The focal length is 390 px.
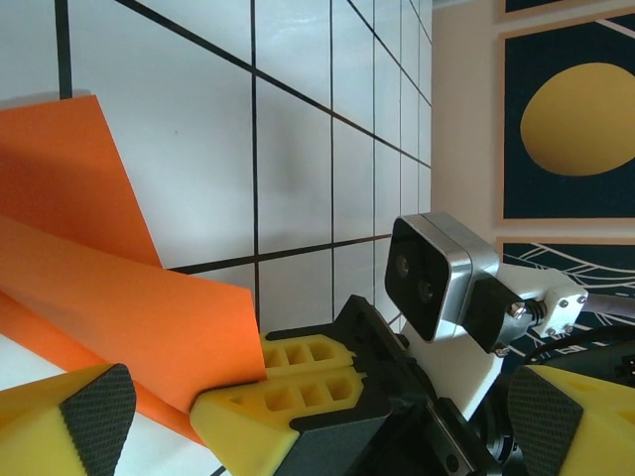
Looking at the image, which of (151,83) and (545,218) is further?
(545,218)

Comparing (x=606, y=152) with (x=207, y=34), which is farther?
(x=606, y=152)

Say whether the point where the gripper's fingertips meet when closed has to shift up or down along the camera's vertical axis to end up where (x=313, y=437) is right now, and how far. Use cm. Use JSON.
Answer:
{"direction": "down", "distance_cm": 3.4}

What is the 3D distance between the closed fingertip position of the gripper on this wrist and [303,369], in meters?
0.07

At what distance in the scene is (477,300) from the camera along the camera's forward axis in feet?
0.47

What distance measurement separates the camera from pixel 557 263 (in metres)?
0.65

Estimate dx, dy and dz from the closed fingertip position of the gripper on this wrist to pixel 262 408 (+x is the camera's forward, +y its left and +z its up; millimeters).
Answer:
(46, 20, -26)

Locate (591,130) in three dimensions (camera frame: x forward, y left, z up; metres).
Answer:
(0.620, -0.441, 0.176)

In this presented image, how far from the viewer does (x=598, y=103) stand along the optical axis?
2.018 ft

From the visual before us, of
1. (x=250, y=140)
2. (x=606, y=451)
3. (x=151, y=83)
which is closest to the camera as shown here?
(x=606, y=451)

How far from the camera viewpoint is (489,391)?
0.20 meters

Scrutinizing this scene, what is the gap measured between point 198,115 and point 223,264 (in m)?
0.07

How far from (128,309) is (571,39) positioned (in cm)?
77.3

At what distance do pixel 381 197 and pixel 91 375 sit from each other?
14.06 inches

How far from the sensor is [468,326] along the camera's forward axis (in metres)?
0.15

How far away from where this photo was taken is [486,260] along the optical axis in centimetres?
14.2

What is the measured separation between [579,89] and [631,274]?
30.3 centimetres

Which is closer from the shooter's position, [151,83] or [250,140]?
[151,83]

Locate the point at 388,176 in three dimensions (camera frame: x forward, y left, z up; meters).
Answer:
(0.434, -0.080, 0.071)

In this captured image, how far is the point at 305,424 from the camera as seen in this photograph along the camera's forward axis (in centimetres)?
13.5

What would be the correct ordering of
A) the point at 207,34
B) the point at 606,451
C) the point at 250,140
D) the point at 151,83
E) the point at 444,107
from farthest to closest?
1. the point at 444,107
2. the point at 250,140
3. the point at 207,34
4. the point at 151,83
5. the point at 606,451

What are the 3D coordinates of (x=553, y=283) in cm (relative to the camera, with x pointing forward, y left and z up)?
(14.4, -8.8, -1.6)

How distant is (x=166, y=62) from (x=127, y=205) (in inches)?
2.43

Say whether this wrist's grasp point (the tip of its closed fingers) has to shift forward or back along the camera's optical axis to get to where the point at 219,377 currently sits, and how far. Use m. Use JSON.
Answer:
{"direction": "forward", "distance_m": 0.047}

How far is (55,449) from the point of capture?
69 millimetres

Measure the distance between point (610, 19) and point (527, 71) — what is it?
12.7 cm

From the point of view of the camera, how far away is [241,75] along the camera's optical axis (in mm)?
199
